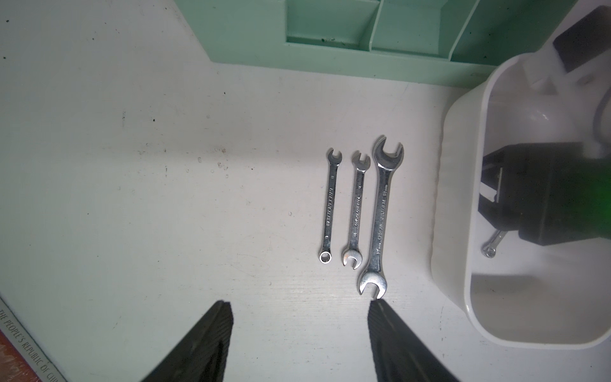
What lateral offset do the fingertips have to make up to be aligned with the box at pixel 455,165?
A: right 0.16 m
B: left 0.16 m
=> A
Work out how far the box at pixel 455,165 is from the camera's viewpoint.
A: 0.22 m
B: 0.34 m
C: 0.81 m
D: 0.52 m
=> A
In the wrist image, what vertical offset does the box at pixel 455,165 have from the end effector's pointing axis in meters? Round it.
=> Up 0.01 m
